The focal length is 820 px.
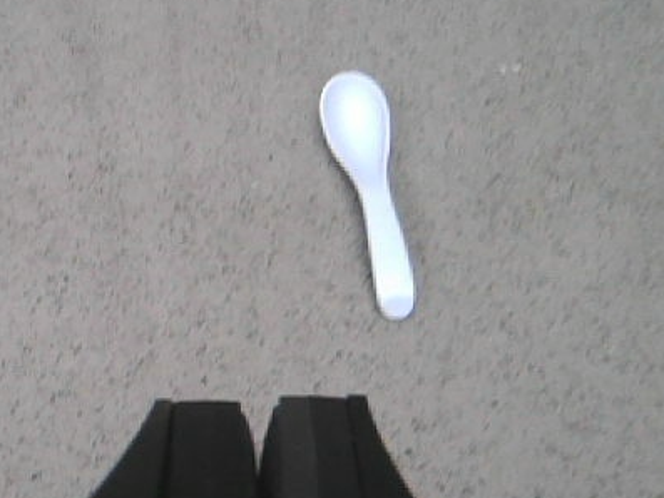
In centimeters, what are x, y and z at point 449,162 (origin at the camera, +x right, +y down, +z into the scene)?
(6.2, -4.6, 44.5)

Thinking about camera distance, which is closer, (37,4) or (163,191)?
(163,191)

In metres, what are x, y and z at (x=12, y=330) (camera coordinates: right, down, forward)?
(-0.144, 0.037, 0.364)

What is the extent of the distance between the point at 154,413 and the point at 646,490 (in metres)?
0.279

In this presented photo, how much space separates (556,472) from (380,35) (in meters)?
0.290

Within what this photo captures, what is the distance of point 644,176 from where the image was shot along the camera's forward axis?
1.455 feet

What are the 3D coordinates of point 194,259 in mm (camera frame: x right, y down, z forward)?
(-66, 5, 395)

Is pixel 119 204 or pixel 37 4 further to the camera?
pixel 37 4

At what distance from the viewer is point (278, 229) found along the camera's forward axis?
41.0 centimetres

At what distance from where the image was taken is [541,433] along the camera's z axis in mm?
345

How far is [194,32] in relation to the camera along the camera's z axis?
1.681ft

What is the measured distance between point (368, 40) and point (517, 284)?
7.78 inches

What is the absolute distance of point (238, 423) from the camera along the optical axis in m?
0.105

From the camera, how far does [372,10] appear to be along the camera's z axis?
0.533 meters

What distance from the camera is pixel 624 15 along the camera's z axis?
536mm

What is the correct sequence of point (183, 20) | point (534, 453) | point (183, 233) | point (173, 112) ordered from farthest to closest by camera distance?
point (183, 20)
point (173, 112)
point (183, 233)
point (534, 453)

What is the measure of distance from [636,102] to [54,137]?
12.77 inches

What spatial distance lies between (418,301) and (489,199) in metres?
0.077

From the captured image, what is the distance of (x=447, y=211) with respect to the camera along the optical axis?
42.2cm

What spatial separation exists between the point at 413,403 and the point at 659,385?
103mm

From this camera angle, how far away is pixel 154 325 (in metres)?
0.369

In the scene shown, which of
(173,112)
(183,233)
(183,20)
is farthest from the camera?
(183,20)

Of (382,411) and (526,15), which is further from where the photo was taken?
(526,15)
